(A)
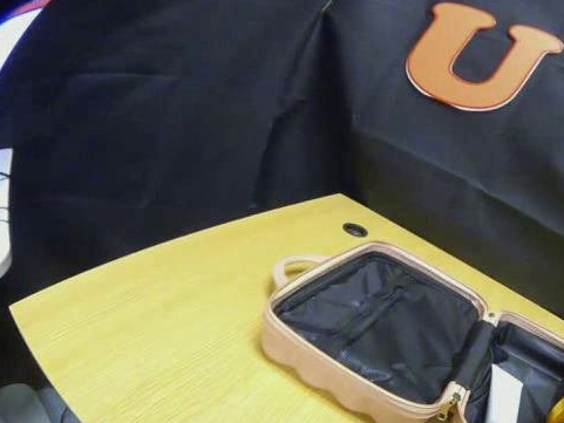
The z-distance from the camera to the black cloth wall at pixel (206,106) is 772mm.
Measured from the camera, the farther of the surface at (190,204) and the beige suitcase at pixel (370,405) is the surface at (190,204).
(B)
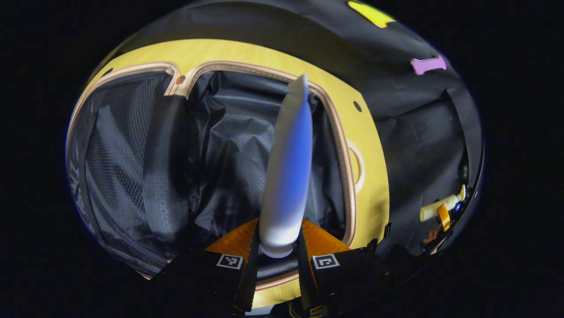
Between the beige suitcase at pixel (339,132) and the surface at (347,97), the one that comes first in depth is the beige suitcase at pixel (339,132).
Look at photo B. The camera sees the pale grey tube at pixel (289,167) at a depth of 84mm.
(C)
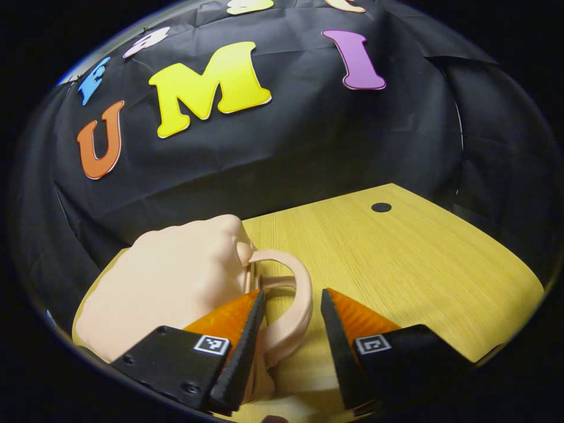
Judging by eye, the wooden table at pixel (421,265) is 210mm from the camera.
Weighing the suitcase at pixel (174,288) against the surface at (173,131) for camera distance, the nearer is the suitcase at pixel (174,288).
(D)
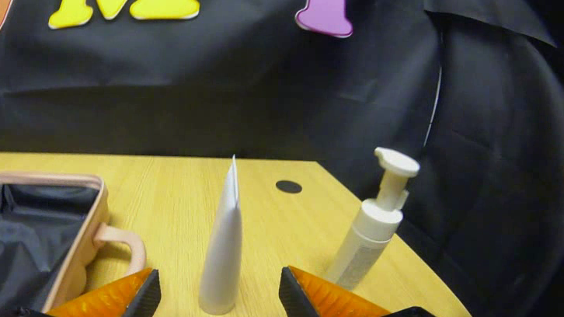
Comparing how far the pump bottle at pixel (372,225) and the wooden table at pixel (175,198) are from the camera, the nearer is the pump bottle.
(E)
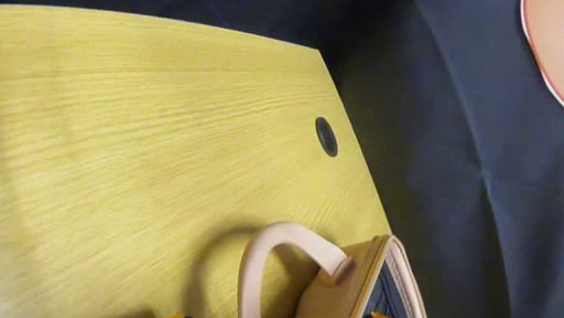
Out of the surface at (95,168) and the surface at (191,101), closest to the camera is the surface at (95,168).
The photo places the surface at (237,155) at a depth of 217mm.
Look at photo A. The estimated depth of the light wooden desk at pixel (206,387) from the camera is 310mm.
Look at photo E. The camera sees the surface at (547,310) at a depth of 421mm.
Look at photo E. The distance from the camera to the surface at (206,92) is 207mm.
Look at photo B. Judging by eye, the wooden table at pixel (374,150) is 435mm from the camera.
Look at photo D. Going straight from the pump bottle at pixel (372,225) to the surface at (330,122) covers 432mm.
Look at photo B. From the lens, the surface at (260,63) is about 252mm away.
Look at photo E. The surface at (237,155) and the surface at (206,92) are 48mm apart.
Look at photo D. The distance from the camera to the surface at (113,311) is 67mm.
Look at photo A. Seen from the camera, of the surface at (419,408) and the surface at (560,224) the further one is the surface at (560,224).
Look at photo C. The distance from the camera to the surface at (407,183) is 517mm.
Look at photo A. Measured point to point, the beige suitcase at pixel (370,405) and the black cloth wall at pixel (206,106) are 712mm apart.
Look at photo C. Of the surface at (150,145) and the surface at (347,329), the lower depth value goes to the surface at (347,329).
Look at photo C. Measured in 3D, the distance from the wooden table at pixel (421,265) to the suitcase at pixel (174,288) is 312mm.
